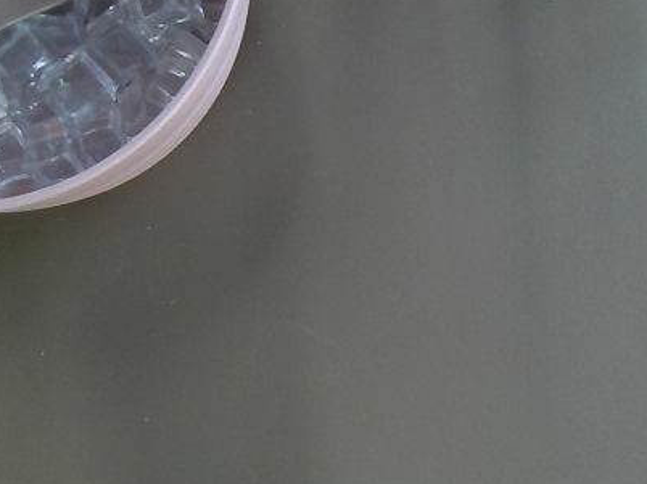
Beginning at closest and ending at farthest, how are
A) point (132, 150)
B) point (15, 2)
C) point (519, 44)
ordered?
point (132, 150) < point (15, 2) < point (519, 44)

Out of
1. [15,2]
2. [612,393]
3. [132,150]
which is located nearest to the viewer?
[132,150]

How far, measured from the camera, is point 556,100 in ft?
1.127

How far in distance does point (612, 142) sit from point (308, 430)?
19.3cm

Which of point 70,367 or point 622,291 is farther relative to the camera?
point 70,367

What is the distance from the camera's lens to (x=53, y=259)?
362 millimetres

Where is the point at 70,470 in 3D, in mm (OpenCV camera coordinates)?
(-117, 106, 348)

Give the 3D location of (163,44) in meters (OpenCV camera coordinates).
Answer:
(-0.062, -0.076, 0.301)

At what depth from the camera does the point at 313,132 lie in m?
0.355

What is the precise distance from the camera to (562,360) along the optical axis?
328 millimetres

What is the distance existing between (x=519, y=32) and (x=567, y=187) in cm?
7.6

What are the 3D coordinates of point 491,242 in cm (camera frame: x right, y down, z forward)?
(7.7, 0.0, 33.9)

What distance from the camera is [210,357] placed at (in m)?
0.347

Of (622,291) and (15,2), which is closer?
(15,2)

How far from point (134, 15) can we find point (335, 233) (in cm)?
12.4

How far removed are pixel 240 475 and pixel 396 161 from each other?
0.162 m

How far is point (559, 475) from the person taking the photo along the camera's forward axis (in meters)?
0.322

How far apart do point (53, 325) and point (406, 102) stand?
196 mm

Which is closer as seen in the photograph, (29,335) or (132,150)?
(132,150)

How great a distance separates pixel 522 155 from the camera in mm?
342

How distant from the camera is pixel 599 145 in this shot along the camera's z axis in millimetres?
339

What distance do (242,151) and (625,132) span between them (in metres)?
0.178

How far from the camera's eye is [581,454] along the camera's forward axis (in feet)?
1.056
